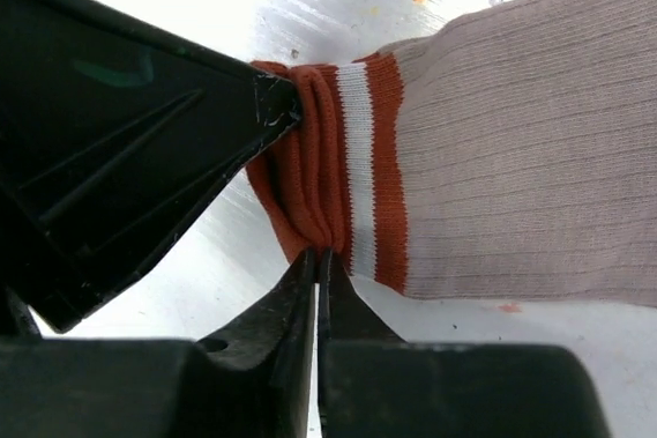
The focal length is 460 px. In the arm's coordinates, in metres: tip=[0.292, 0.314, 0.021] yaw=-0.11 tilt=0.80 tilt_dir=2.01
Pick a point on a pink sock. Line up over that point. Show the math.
Pink sock: pixel (535, 153)
Going straight down, the gripper lands at: (327, 258)
Error right in the picture ≈ 0.061 m
Error up in the picture ≈ 0.038 m
Picture right, in the arm's axes = (cos(yaw), sin(yaw)) = (cos(-0.11), sin(-0.11)) = (0.994, -0.110)
Picture up, in the arm's axes = (-sin(yaw), cos(yaw)) = (0.110, 0.994)
Move = error right · picture right + error up · picture up = 0.061 · (0.994, -0.110) + 0.038 · (0.110, 0.994) = (0.065, 0.031) m
Goal = tip + move = (0.292, 0.314) + (0.065, 0.031) = (0.357, 0.345) m
Distance to move = √(0.065² + 0.031²) = 0.072 m
Already lined up (within 0.02 m)? 0.072 ≥ 0.02, so no
